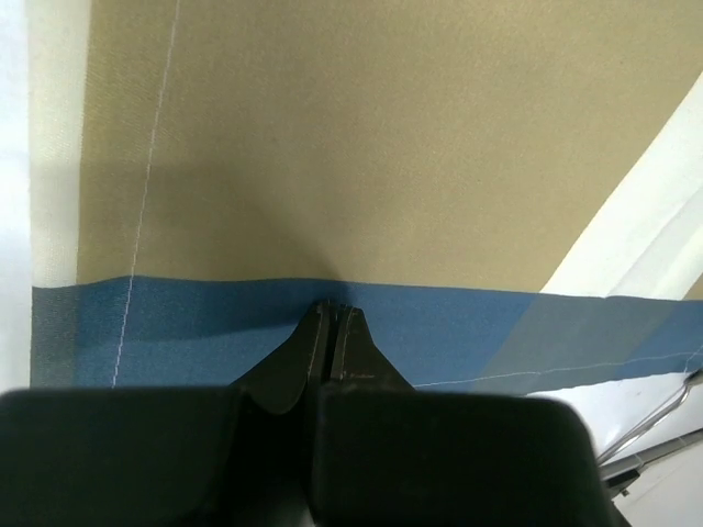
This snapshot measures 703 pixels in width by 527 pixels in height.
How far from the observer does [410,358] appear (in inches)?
7.39

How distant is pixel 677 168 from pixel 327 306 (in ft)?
0.511

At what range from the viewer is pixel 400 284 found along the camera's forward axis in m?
0.155

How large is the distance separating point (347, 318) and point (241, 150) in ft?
0.184

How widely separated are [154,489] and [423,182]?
0.371ft

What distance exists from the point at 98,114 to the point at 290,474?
0.254 ft

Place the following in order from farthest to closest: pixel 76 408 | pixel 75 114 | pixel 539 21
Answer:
1. pixel 539 21
2. pixel 75 114
3. pixel 76 408

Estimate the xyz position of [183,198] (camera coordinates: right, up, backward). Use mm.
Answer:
(-40, 17, -103)

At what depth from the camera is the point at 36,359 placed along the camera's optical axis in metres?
0.116

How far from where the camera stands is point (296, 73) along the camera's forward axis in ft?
0.313

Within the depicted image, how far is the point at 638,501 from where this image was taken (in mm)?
799

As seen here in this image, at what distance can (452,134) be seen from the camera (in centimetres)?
12.2

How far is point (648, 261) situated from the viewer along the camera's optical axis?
0.219 meters

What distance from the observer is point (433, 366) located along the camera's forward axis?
200mm

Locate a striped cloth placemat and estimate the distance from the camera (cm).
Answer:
[330,143], 10.9 cm

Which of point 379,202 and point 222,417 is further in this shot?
point 379,202

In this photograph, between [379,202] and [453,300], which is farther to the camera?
[453,300]

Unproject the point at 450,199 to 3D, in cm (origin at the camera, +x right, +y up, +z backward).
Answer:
(3.2, 2.2, -13.8)
